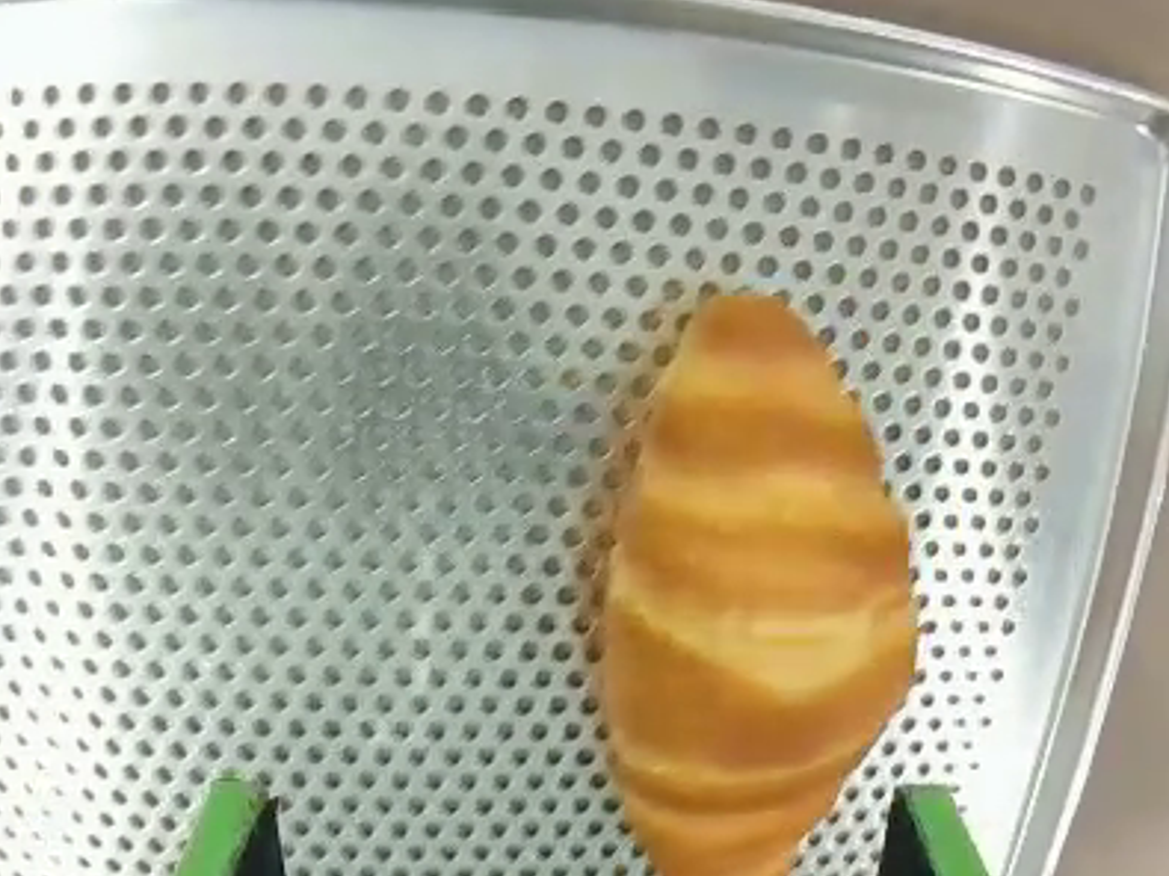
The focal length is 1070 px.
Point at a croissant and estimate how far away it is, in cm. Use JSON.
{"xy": [753, 602], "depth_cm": 20.0}
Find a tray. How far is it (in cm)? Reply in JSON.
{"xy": [78, 368], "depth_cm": 21.2}
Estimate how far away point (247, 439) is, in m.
0.220
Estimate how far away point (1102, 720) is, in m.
0.283
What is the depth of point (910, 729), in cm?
27.0
